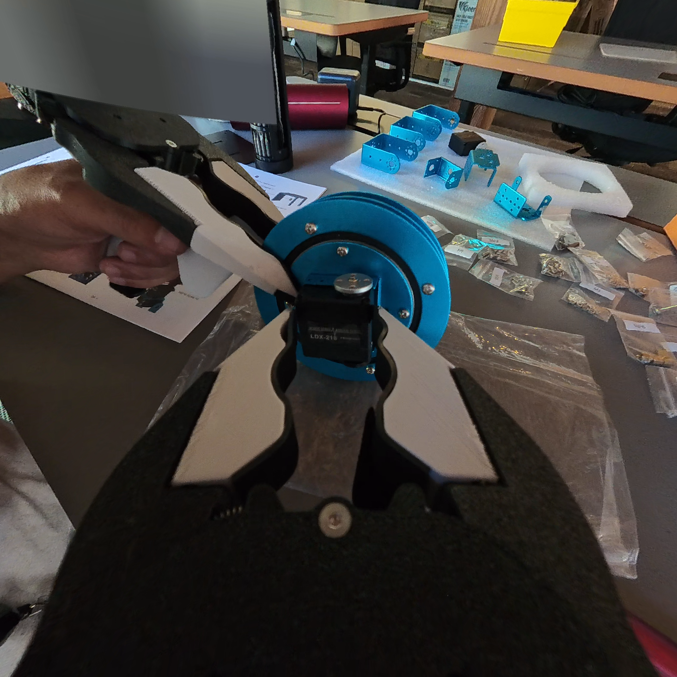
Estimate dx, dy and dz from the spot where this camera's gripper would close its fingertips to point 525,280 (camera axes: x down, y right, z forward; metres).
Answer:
(-0.043, 0.191, 0.136)

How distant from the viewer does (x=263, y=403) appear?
3.17 inches

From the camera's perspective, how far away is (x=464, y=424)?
0.244 ft

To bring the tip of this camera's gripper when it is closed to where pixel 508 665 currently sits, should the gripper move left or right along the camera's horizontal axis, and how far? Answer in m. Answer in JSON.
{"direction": "right", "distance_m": 0.023}

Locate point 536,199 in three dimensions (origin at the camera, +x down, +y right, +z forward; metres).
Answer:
(-0.180, 0.256, 0.367)

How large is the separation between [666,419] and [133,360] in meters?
0.401

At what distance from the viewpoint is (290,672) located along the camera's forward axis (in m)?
0.036

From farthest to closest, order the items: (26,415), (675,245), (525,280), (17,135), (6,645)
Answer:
(17,135) > (675,245) > (525,280) > (26,415) > (6,645)

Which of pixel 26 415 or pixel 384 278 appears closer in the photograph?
pixel 384 278

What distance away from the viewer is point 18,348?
0.743ft

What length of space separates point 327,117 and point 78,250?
1.530ft

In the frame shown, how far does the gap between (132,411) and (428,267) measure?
217 millimetres

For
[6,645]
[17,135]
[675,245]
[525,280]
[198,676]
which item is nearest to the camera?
[198,676]

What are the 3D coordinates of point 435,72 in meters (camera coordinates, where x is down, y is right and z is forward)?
(-3.116, 1.134, 3.327)

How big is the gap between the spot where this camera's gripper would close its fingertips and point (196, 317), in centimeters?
15.9

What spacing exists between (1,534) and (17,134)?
3.877 feet

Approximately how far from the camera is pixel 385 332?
0.112m

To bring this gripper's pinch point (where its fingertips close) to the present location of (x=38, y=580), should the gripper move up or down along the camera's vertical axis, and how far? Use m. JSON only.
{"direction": "down", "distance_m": 0.139}

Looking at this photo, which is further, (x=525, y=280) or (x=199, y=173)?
(x=525, y=280)

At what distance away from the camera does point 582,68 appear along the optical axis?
0.823 metres

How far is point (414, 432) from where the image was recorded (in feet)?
0.237

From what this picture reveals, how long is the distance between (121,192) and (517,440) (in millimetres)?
187

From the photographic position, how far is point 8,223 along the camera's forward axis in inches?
6.43

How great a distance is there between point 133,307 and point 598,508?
1.227 feet

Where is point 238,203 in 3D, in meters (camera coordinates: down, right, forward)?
(-0.089, -0.067, 0.189)

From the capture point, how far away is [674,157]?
1.319 meters

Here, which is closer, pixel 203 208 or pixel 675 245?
pixel 203 208
